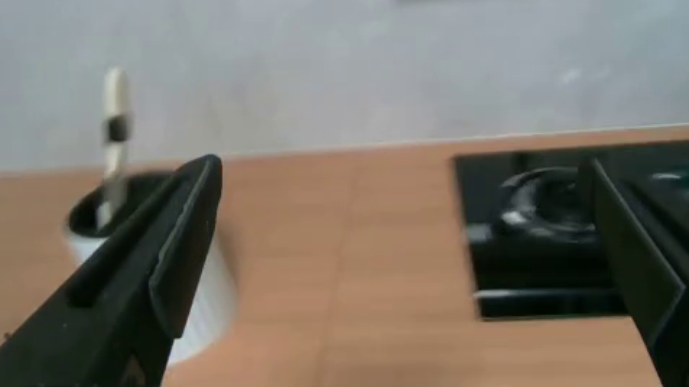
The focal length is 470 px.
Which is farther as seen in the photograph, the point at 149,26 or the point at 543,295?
the point at 149,26

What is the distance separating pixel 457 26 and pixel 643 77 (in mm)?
374

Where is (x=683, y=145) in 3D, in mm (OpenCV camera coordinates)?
(595, -85, 785)

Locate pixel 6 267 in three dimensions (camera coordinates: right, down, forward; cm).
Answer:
(-56.3, 12.4, 80.8)

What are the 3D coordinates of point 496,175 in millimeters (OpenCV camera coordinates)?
(262, -31, 797)

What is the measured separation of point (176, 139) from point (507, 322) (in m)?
0.798

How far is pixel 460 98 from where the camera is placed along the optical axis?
0.915m

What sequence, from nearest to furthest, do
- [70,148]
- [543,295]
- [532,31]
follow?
[543,295] < [532,31] < [70,148]

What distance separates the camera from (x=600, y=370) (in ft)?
1.579

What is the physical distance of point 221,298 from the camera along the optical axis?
607 millimetres

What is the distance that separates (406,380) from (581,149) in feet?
1.841

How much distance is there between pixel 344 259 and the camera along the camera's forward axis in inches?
27.02

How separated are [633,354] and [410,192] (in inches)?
16.05

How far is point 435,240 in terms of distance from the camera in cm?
68.6

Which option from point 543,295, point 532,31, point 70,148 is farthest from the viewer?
point 70,148

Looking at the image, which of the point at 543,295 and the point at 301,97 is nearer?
the point at 543,295

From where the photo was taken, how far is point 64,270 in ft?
2.530

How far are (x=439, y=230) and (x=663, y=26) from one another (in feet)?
1.851

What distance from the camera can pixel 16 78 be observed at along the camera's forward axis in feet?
3.273

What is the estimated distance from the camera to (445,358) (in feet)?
1.708

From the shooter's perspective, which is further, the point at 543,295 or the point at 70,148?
the point at 70,148

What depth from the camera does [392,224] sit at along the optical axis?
0.736 meters

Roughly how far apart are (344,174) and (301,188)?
8.7 centimetres
